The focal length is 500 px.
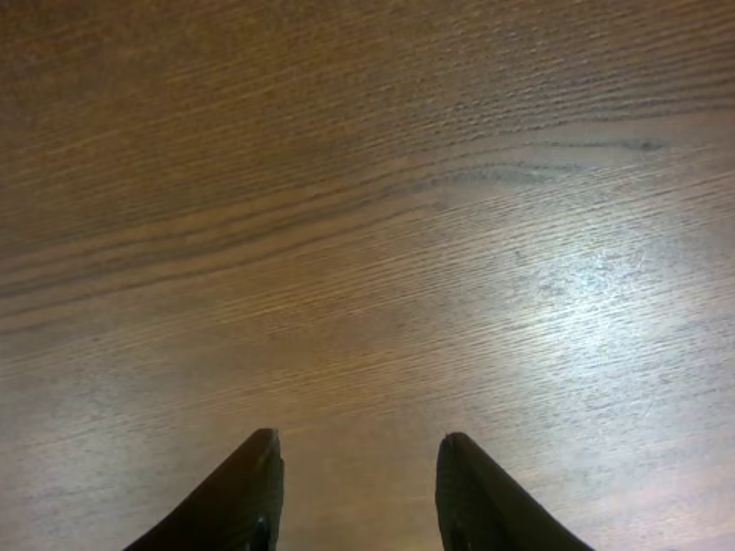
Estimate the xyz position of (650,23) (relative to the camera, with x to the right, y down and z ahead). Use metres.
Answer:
(0.110, -0.098, 0.193)

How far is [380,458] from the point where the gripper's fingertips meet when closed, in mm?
206

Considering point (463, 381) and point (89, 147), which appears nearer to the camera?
point (89, 147)

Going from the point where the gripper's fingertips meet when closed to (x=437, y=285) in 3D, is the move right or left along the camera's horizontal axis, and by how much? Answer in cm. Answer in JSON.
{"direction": "right", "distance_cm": 3.5}

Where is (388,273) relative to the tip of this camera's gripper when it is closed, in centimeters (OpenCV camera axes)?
(1.2, -3.6, 13.9)

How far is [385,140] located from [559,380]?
0.162 meters

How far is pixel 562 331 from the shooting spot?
0.840 ft

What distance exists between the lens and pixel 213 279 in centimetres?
22.9

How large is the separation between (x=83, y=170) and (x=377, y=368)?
163mm

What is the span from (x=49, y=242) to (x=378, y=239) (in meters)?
0.146

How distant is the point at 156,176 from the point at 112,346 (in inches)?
3.63

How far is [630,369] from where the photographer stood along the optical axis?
27.1 centimetres

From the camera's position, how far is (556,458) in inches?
11.71

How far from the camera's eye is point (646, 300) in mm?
252

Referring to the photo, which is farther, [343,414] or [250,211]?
[343,414]

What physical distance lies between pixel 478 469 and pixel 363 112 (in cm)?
15.8

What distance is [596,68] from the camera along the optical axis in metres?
0.199

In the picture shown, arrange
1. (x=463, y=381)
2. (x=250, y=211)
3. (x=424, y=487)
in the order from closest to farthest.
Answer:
(x=250, y=211) → (x=463, y=381) → (x=424, y=487)

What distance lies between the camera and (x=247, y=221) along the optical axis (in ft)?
0.713

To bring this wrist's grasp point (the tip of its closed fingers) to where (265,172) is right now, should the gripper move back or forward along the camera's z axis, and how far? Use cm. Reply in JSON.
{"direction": "forward", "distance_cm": 11.3}

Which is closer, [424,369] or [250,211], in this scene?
[250,211]

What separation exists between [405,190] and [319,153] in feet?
0.132

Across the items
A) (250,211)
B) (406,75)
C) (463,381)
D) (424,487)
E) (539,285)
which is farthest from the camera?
(424,487)

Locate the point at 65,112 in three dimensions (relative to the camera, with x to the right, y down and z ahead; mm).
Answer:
(-119, -64, 192)

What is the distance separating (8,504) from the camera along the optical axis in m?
0.284

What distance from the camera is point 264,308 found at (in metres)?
0.238

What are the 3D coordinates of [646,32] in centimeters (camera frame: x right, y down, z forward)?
(11.0, -9.5, 19.5)
